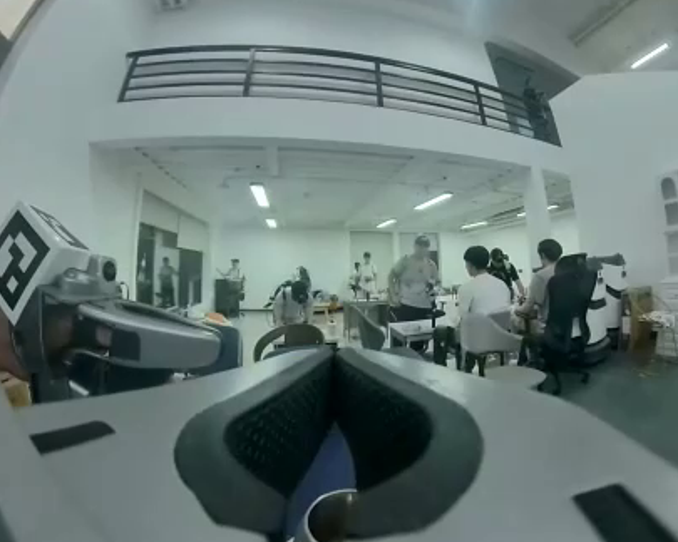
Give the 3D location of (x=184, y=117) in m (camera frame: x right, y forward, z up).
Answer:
(-1.714, 2.179, 1.621)

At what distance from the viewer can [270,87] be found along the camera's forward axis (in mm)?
2499

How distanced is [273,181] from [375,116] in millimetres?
2281

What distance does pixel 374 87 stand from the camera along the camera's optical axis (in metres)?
2.676

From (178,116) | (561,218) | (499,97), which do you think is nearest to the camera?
(178,116)

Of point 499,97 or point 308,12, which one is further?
point 499,97

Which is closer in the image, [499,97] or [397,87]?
[397,87]

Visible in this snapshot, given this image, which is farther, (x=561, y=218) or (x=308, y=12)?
(x=561, y=218)

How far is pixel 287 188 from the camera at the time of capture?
14.646 ft

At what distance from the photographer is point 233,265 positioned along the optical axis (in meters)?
6.229

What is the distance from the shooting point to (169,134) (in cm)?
218.0

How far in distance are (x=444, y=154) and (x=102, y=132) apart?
13.773 ft

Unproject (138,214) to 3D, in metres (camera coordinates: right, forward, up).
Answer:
(-3.150, 3.263, 0.758)

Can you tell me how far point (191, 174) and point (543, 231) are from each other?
560.1 centimetres

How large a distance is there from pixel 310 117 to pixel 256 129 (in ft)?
1.932

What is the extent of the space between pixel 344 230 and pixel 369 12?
5.025 meters

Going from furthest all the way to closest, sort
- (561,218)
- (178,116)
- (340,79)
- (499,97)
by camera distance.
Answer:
1. (561,218)
2. (499,97)
3. (340,79)
4. (178,116)

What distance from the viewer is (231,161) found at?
10.887ft

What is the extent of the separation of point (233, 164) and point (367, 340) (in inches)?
124.69

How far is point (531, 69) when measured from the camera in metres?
4.092

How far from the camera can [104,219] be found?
2533mm

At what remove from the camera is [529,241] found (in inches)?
123.89

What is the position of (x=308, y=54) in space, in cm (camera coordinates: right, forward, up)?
(-38.7, 251.9, 277.7)
